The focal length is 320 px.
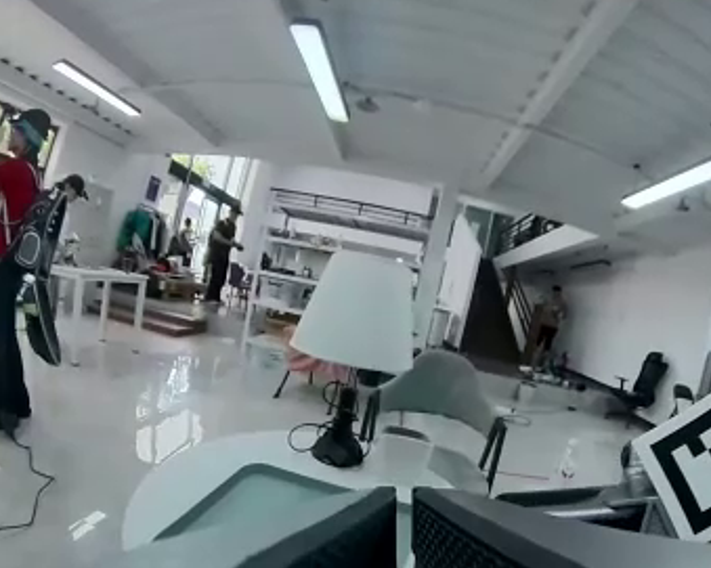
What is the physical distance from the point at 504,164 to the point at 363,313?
136.81 inches

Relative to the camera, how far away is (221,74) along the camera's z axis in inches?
112.52

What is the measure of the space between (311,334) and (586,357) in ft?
18.880

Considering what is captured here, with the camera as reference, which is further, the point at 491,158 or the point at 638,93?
the point at 491,158

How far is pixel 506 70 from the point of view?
2.092 m

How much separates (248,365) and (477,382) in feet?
8.332

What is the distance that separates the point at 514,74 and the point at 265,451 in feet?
9.356

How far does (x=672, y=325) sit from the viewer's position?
312.2 centimetres

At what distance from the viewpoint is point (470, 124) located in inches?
114.42

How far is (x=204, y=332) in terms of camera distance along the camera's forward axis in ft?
13.752

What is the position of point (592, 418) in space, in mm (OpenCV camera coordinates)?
(3132, 1716, 3245)

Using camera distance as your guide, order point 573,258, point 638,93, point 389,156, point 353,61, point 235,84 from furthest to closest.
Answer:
1. point 573,258
2. point 389,156
3. point 235,84
4. point 353,61
5. point 638,93

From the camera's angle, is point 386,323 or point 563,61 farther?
point 563,61

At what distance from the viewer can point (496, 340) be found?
470.3 cm

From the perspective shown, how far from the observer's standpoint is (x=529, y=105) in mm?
2295

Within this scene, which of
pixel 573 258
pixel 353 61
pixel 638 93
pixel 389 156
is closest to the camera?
pixel 638 93

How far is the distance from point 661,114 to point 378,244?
3196 millimetres

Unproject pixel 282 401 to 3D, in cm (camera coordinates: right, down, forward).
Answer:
(-60.5, 92.3, 241.7)

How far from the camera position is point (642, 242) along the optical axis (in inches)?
141.35

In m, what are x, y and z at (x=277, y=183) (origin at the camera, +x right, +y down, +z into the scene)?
(-1.130, -1.466, 4.613)

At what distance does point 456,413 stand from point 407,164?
11.724 feet

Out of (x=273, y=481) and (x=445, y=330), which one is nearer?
(x=273, y=481)

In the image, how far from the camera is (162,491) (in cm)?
32.8
